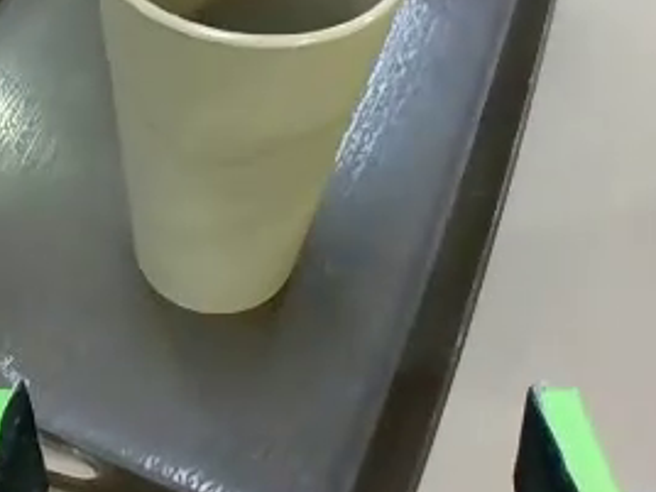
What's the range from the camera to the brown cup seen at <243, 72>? 213mm
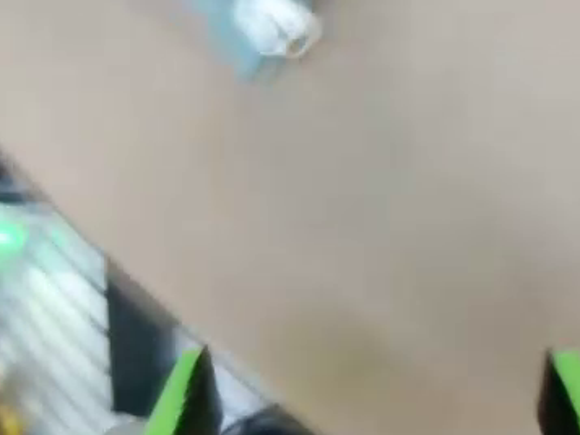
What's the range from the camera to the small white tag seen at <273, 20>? 231mm
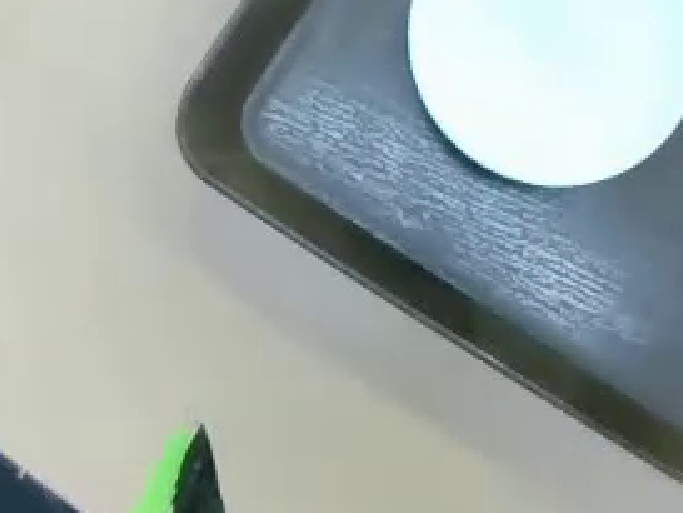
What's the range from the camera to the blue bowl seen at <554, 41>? 327mm
